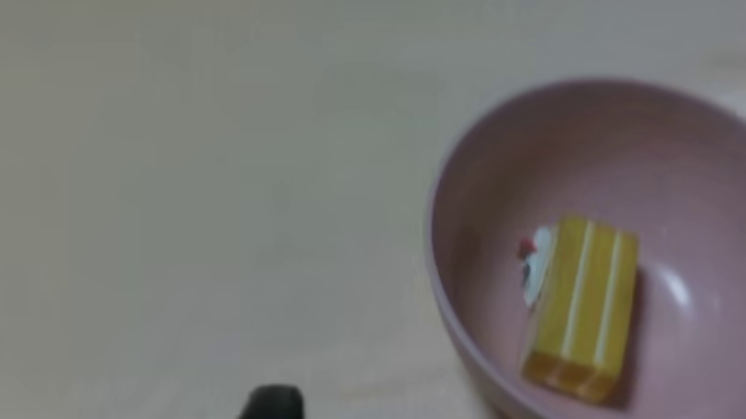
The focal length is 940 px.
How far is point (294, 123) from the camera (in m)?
0.468
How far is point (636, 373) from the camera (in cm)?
38.4
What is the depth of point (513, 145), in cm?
39.6
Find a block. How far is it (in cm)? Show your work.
Location: (580, 304)
Edges: (565, 395), (585, 219)
Size in the image = sqrt((585 - 565)^2 + (395 - 219)^2) = 177 px
Real size ≈ 7.2 cm
Distance = focal length * real size / size in the image = 940 * 7.2 / 177 = 38.2 cm
